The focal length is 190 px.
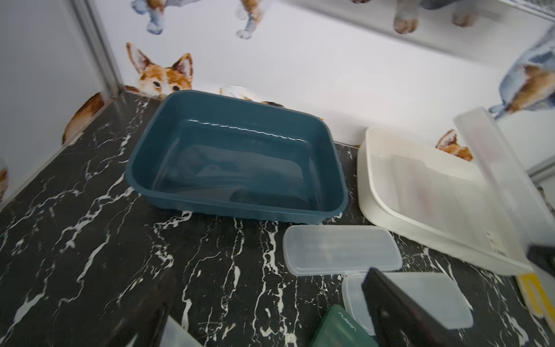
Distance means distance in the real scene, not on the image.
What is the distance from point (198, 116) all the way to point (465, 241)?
22.00 inches

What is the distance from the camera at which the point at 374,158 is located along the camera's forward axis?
510 millimetres

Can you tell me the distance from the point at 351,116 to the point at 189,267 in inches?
18.89

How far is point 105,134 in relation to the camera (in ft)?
1.27

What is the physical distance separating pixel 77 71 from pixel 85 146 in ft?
0.54

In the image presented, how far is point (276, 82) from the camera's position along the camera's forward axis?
47.2 cm

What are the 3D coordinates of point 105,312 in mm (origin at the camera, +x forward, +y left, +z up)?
(236, 202, -164)

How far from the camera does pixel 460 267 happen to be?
0.38 m

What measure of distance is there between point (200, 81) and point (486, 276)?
29.04 inches

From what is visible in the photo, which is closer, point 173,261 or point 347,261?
point 173,261

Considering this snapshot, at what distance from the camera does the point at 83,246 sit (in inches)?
10.65

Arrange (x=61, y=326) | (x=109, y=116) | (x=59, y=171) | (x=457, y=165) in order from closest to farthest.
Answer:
(x=61, y=326) < (x=59, y=171) < (x=109, y=116) < (x=457, y=165)

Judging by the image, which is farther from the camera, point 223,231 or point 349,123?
point 349,123

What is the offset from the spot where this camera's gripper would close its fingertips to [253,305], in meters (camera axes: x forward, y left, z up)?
(0.178, 0.026, -0.130)

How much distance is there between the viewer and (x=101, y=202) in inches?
12.22

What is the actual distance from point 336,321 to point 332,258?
83 millimetres

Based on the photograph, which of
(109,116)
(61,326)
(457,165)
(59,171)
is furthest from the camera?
(457,165)

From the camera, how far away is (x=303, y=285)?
303mm

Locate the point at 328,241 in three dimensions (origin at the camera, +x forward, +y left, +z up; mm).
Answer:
(338, -98, -119)

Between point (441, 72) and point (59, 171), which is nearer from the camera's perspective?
point (59, 171)

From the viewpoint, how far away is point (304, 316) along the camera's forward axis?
0.916 feet

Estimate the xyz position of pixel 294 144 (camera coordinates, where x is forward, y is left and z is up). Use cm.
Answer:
(47.8, -5.6, 5.7)

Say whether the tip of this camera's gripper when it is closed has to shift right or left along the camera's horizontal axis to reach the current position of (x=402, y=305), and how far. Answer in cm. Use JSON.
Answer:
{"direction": "right", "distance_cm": 4.8}

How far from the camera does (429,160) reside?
49.4 centimetres

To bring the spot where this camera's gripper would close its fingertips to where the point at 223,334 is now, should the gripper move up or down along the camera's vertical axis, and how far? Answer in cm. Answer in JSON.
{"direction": "down", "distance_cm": 14.8}

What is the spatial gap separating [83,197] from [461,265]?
2.296ft

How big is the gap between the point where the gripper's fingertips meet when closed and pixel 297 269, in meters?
0.23
